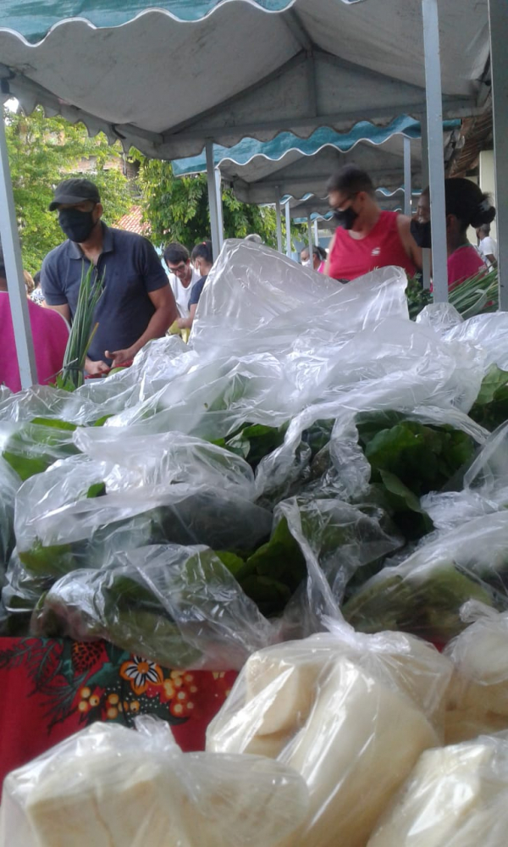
In the real world, how wide is the green onion bunch seen at (80,329) in m? Format: JSON
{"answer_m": 0.08}
If I drew a straight line from the green onion bunch seen at (80,329) to the black baseball cap seen at (74,193), how long would it be in m? Format: JSON
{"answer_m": 1.14}
distance from camera to the black baseball cap seen at (74,193) in m? Format: JSON
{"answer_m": 4.57}
